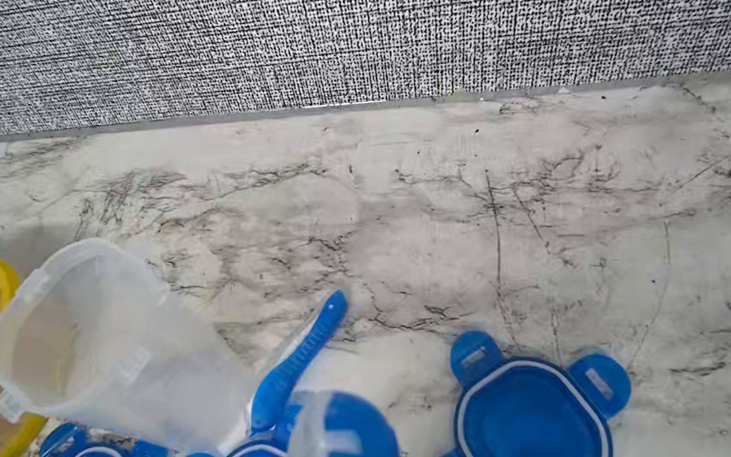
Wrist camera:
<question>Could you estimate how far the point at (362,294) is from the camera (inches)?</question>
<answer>14.0 inches.</answer>
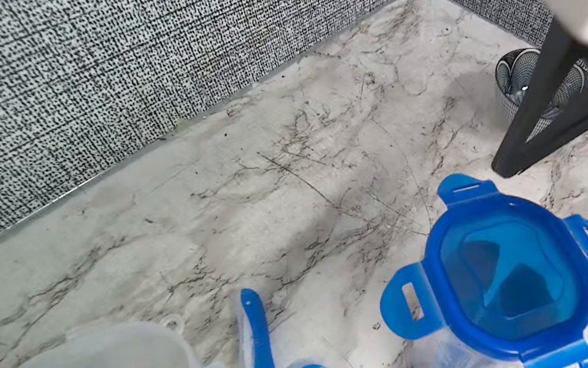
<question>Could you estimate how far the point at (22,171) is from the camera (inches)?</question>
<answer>16.6 inches.</answer>
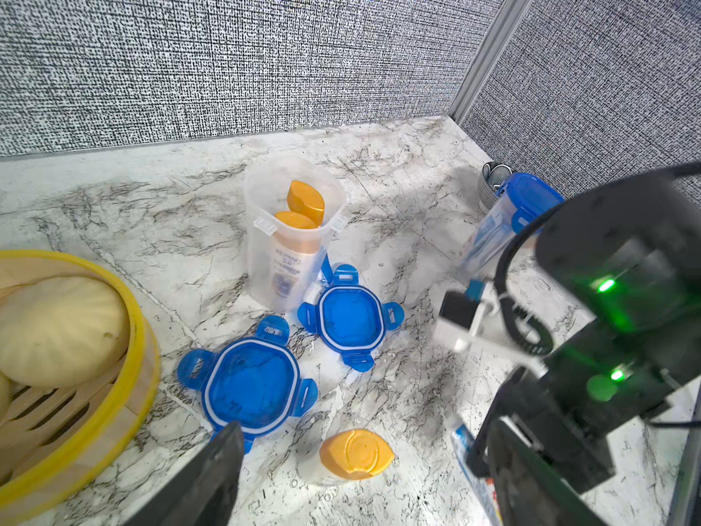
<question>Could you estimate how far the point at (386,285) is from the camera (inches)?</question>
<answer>15.2 inches.</answer>
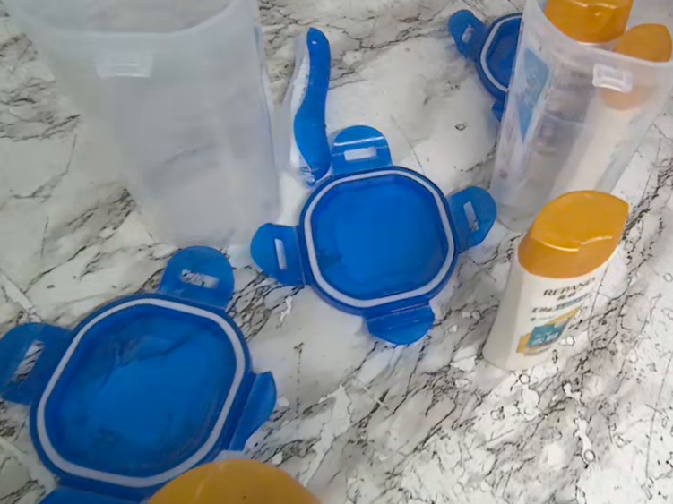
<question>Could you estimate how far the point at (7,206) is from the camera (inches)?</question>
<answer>13.8 inches.</answer>
